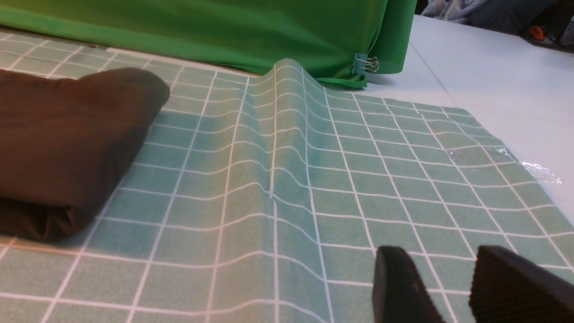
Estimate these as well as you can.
How do point x=128, y=39 and the tablecloth at x=277, y=134 compare, which is closer to the camera?
Answer: tablecloth at x=277, y=134
Which of point x=208, y=37 or point x=299, y=274 is the shorter distance from the camera?
Answer: point x=299, y=274
Point x=315, y=175 is how far from the camera, in millimeters?
Answer: 443
For this image, determine the depth of point x=29, y=241. Answer in millimeters.
Answer: 302
So is point x=361, y=218 further from the camera than 200mm, would you say? (yes/no)
Answer: yes
Has point x=411, y=272 got more than 170mm of space between it and the camera? (yes/no)
Answer: no
